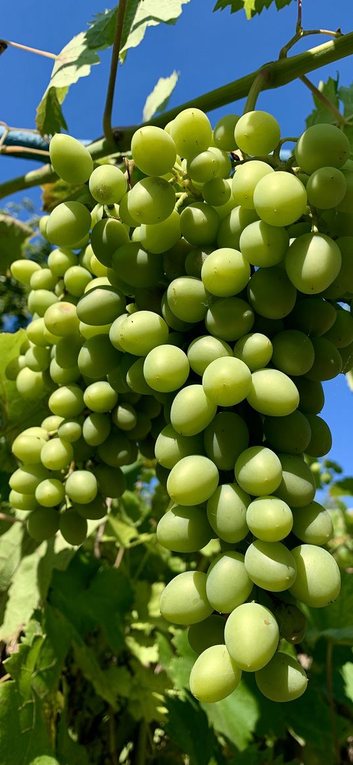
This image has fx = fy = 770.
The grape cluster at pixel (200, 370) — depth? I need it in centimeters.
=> 26.3
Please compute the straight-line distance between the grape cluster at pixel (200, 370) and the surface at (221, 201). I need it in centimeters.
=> 6.3
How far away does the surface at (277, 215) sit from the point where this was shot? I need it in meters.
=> 0.250
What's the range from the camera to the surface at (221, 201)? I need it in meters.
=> 0.276
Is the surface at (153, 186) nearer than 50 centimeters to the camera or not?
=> Yes.
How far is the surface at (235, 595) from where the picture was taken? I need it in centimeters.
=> 23.7
